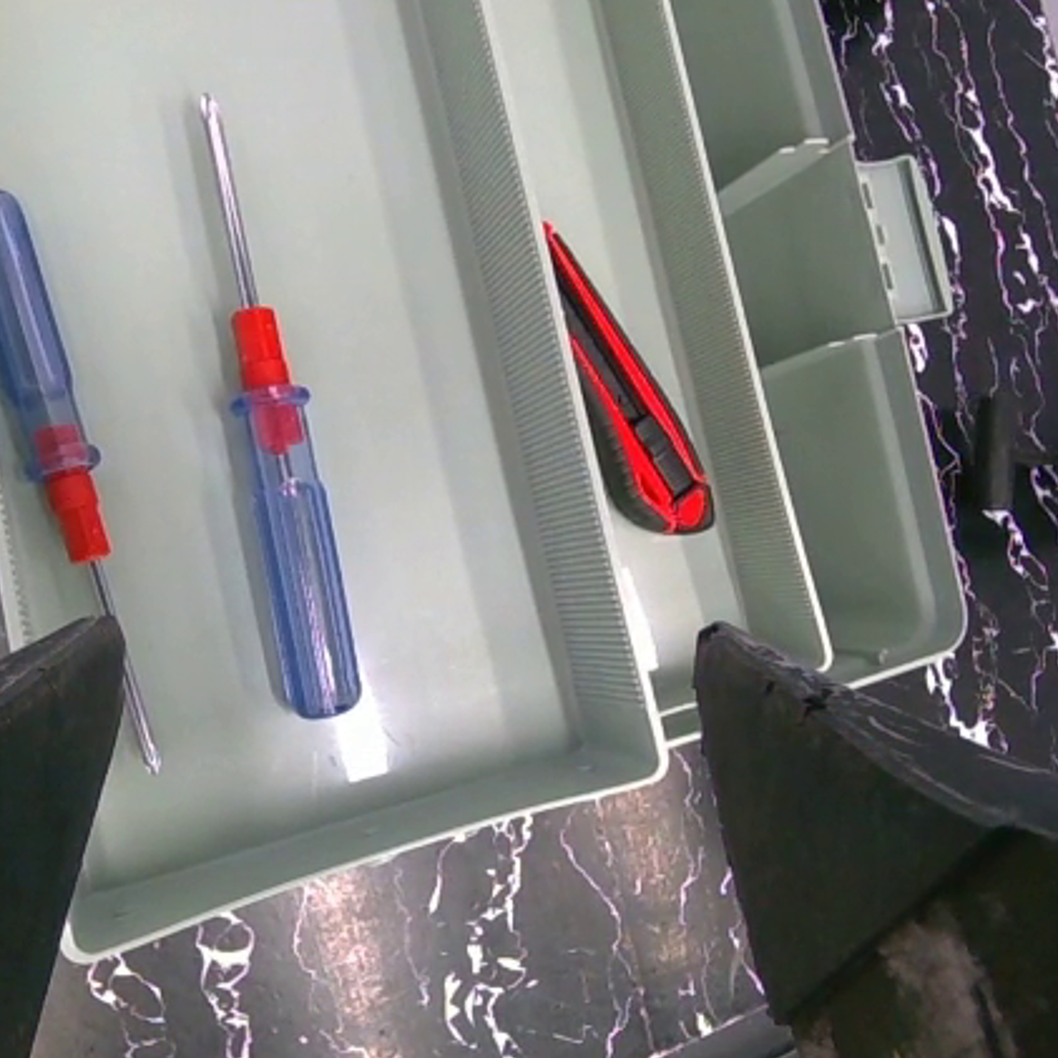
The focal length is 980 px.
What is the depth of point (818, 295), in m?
0.527
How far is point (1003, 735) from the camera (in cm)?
62.6
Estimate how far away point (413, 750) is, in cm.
30.0
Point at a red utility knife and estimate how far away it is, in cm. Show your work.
Pixel: (654, 478)
Opposite edges: (575, 257), (675, 533)
Span in pixels = √((675 - 575)² + (533 - 257)²) = 294 px
True span ≈ 11.9 cm
Depth = focal length · true span / span in pixels = 980 · 11.9 / 294 = 39.7 cm
